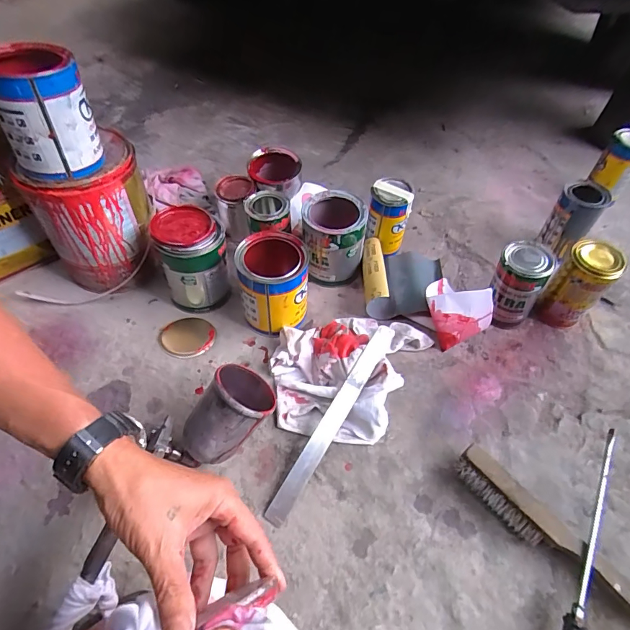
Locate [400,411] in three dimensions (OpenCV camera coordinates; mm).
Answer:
(121, 137, 584)

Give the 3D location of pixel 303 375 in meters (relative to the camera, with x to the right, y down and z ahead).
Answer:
(-0.017, 0.087, 0.594)

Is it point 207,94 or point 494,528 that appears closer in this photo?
point 494,528

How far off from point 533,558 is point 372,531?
185mm

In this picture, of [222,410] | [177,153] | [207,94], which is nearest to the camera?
[222,410]

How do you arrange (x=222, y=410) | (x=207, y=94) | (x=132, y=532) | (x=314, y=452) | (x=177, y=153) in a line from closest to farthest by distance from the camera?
1. (x=132, y=532)
2. (x=222, y=410)
3. (x=314, y=452)
4. (x=177, y=153)
5. (x=207, y=94)

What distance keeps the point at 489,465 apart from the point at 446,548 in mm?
109

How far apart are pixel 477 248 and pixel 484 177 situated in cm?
21.3

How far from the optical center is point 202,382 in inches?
23.24

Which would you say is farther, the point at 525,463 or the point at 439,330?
the point at 439,330

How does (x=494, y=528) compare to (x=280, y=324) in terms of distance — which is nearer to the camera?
(x=494, y=528)

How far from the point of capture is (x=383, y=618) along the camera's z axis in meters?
0.45

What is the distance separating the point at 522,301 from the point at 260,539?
0.50 meters

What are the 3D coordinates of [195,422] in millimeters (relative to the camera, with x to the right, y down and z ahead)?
(-140, 125, 483)

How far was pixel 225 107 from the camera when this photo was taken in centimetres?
97.5

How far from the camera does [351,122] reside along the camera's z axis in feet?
3.29

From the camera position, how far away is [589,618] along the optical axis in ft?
1.44

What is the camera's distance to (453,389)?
0.60 m

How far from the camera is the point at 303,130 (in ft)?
3.13

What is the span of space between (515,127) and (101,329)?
1022 mm

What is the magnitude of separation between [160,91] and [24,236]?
541 mm

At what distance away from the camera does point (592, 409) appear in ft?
1.90

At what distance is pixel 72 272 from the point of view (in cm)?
66.6
